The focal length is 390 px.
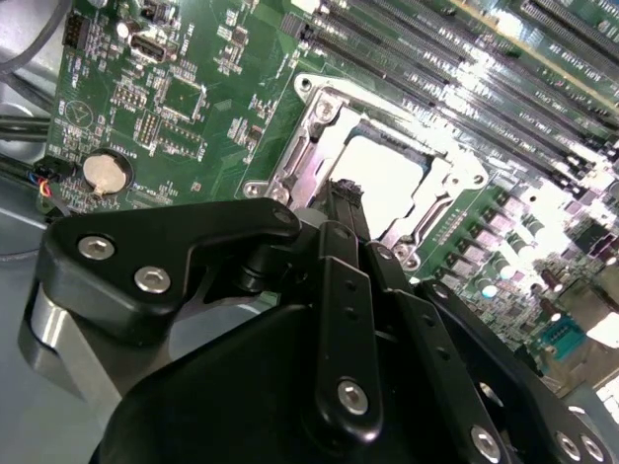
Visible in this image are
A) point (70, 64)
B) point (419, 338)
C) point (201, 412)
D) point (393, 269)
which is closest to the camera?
point (201, 412)

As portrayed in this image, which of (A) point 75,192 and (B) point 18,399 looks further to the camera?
(A) point 75,192

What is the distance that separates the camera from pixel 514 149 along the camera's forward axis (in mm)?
177

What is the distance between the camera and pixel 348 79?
0.542 feet

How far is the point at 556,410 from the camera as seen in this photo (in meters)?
0.09

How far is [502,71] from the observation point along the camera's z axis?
162 mm

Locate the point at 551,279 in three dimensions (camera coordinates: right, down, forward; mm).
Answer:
(131, 26, 211)

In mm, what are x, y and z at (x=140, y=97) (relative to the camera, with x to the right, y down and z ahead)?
(-75, -60, 171)

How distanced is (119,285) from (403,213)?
0.487 feet

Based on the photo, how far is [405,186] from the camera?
183 mm

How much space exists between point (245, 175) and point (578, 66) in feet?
0.50

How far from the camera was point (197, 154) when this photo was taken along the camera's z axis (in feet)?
0.60

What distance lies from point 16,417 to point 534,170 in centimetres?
22.9

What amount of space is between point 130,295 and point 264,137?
0.412 ft

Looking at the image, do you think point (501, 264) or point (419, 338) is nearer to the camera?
point (419, 338)

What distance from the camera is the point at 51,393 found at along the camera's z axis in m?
0.14

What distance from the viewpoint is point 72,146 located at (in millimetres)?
182

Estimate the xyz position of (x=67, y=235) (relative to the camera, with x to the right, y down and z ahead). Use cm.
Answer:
(-4.4, 0.1, 7.1)

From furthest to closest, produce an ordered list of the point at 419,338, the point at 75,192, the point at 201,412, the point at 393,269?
the point at 75,192, the point at 393,269, the point at 419,338, the point at 201,412

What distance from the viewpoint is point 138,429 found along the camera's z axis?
0.173 feet

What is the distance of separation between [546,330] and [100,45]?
11.06 inches

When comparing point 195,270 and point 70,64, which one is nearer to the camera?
point 195,270

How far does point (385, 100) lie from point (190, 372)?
142 mm
